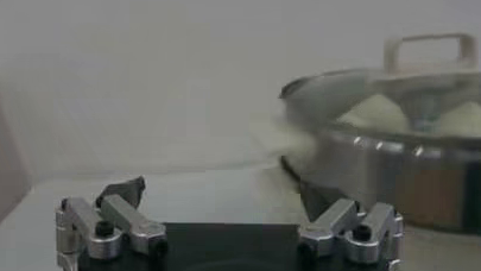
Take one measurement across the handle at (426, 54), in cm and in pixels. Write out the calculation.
Actual size ~ 18.1 cm
Edges: (384, 59), (477, 50)
Apparent size = sqrt((477 - 384)**2 + (59 - 50)**2) = 93 px
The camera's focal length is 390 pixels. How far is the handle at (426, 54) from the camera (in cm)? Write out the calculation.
Distance = focal length * actual size / apparent size = 390 * 18.1 / 93 = 75.9 cm
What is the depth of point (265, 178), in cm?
41.0
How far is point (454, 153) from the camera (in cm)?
26.0
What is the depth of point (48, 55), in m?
0.73
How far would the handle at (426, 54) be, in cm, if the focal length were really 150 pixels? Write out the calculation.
Distance = focal length * actual size / apparent size = 150 * 18.1 / 93 = 29.2 cm
